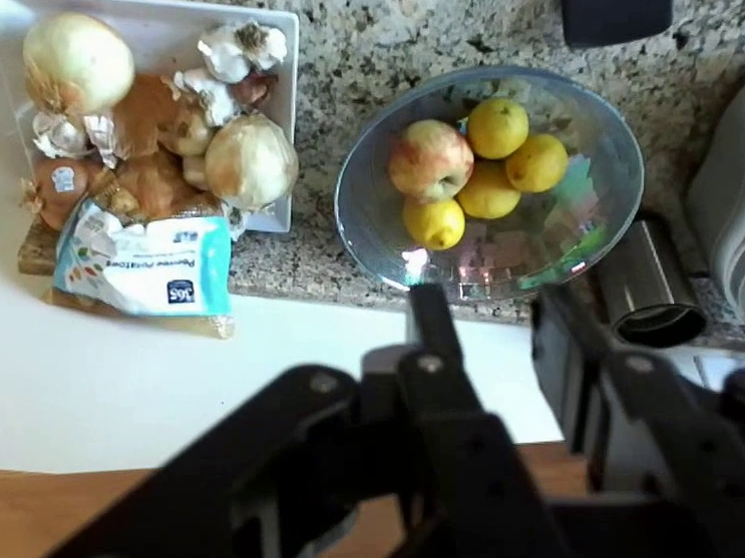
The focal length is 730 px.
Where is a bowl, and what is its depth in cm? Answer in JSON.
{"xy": [526, 250], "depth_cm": 76.3}
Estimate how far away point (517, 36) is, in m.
0.697
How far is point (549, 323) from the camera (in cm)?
16.8
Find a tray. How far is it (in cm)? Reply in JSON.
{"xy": [161, 25], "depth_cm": 66.9}
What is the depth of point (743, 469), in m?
0.093
